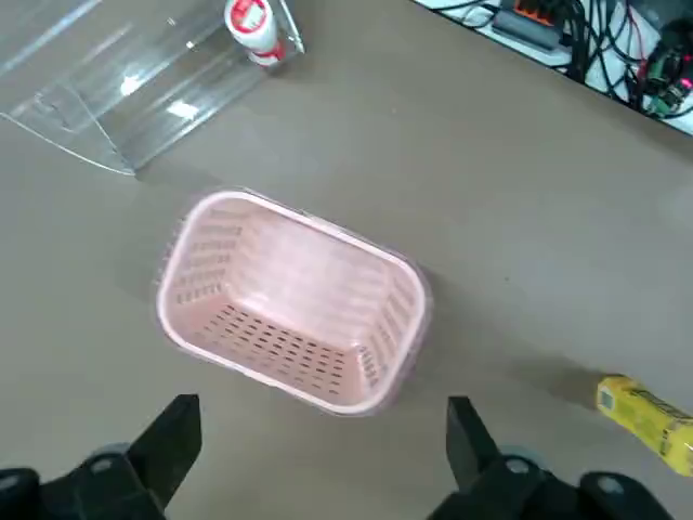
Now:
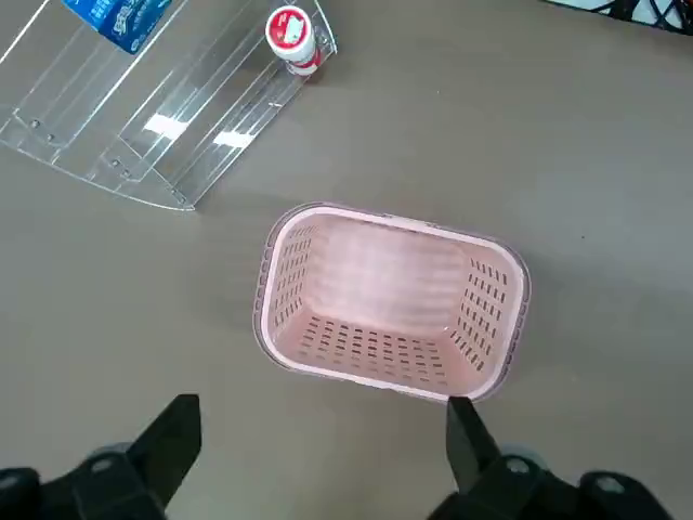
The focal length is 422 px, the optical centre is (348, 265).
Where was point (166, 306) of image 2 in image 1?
[83, 265]
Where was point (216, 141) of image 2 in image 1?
[167, 110]
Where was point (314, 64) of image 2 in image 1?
[274, 56]
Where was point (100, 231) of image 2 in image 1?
[29, 175]
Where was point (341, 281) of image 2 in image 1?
[265, 275]
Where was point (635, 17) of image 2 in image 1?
[588, 82]
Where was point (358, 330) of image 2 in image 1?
[271, 327]
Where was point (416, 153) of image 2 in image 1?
[362, 165]
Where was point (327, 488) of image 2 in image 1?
[212, 482]
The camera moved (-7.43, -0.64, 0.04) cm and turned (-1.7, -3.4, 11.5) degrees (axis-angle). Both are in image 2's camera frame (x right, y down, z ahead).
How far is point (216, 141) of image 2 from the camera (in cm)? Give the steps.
Same point in image 1: (167, 110)
Lens distortion: small
With the camera's turn undone = (167, 110) rotated by (1.7, 3.4, -11.5) degrees = (166, 136)
Disparity in x = 166 - 216 = -50 px
Pixels from centre = 166 - 348 = -182 px
Depth = (focal length * move right - pixels from centre * move ahead) / disparity = (422 * (-7.43) - (-182) * 0.04) / (-50) = (-3135.46 - (-7.28)) / (-50) = -3128.18 / (-50) = 62.6 cm
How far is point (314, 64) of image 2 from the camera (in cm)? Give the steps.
Same point in image 1: (274, 56)
Lens distortion: small
With the camera's turn undone = (274, 56) rotated by (1.7, 3.4, -11.5) degrees = (257, 59)
Disparity in x = 257 - 314 = -57 px
Pixels from centre = 257 - 348 = -91 px
Depth = (focal length * move right - pixels from centre * move ahead) / disparity = (422 * (-7.43) - (-91) * 0.04) / (-57) = (-3135.46 - (-3.64)) / (-57) = -3131.82 / (-57) = 54.9 cm
